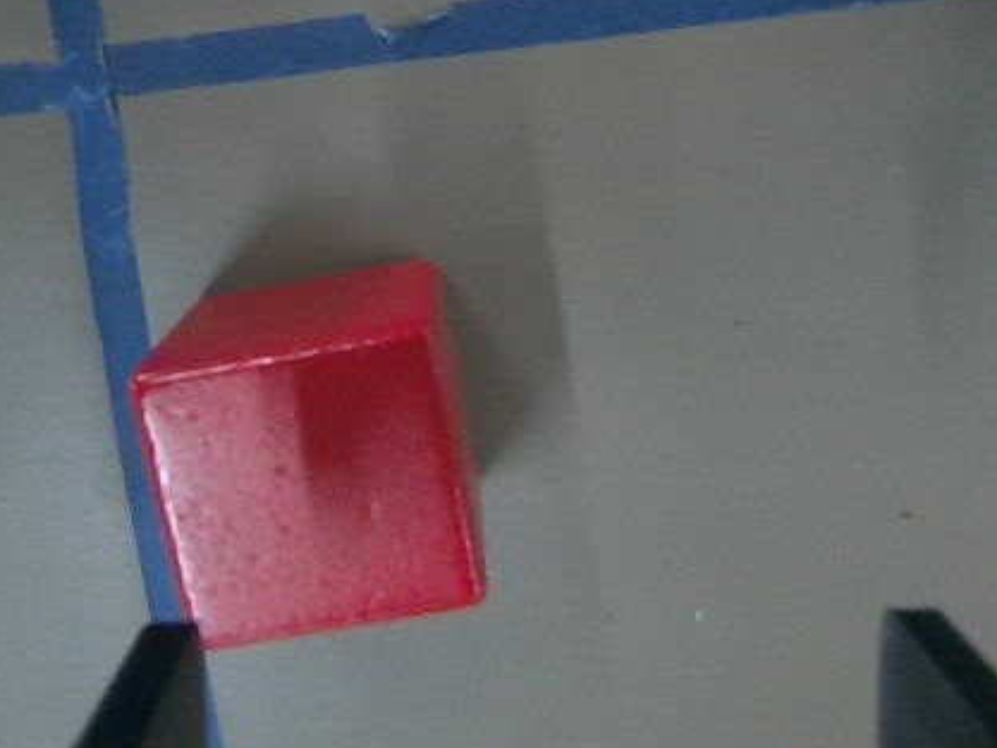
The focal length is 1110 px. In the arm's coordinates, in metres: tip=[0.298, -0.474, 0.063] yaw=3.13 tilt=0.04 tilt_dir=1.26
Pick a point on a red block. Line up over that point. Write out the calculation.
Red block: at (300, 405)
Spot straight below the gripper: (516, 483)
Gap right in the image ≈ -0.036 m
Gap up in the image ≈ 0.031 m
Image right, in the arm's axes = (cos(yaw), sin(yaw)) = (cos(3.13), sin(3.13)) = (-1.000, 0.012)
Image up, in the arm's axes = (-sin(yaw), cos(yaw)) = (-0.012, -1.000)
Move = gap right * image right + gap up * image up = -0.036 * (-1.000, 0.012) + 0.031 * (-0.012, -1.000) = (0.036, -0.031) m
Target = tip + move = (0.298, -0.474) + (0.036, -0.031) = (0.334, -0.505) m
Distance to move = sqrt(0.036^2 + (-0.031)^2) = 0.048 m
Lined up before moving (within 0.02 m)? 0.048 >= 0.02, so no
